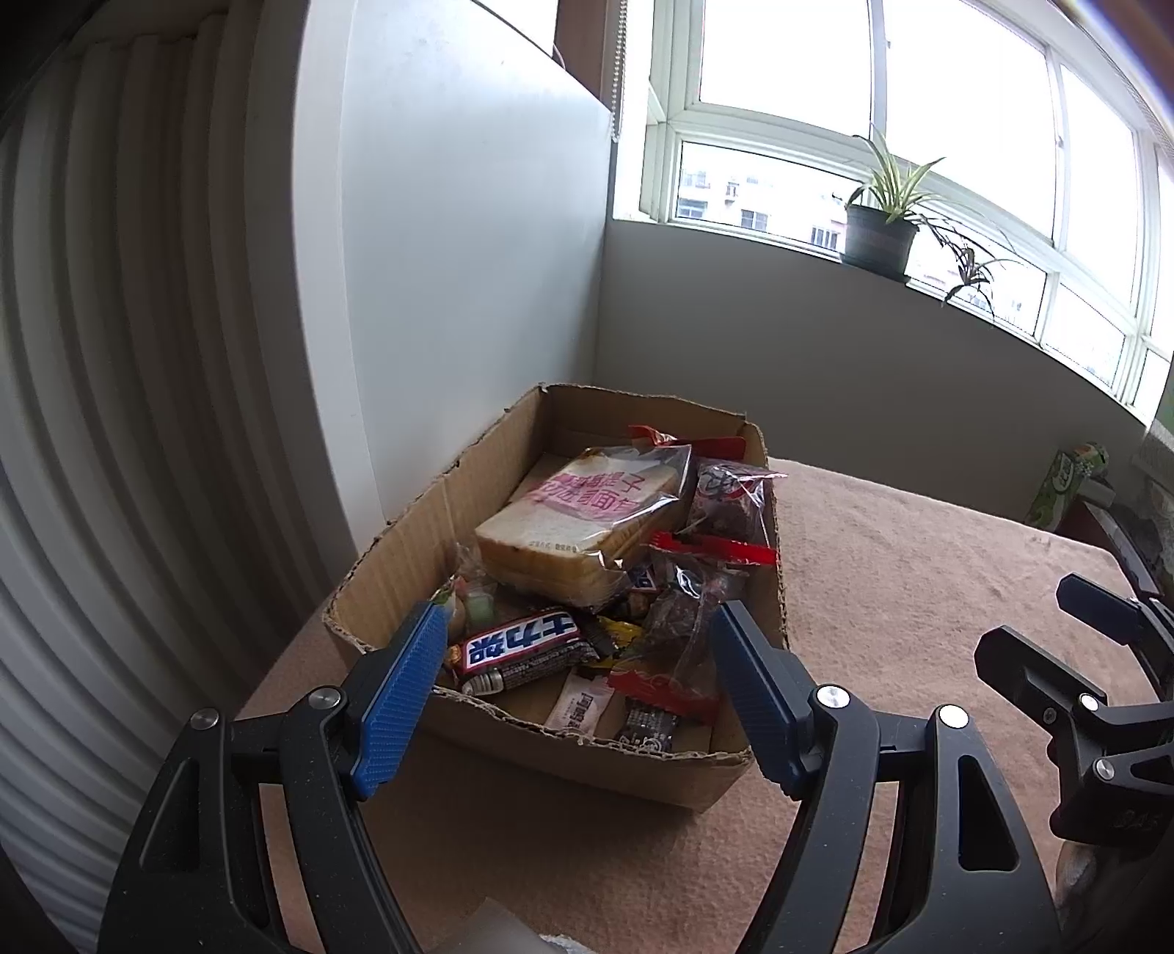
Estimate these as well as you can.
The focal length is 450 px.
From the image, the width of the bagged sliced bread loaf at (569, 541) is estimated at 0.115 m.
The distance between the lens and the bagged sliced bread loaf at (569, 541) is 0.207 m.
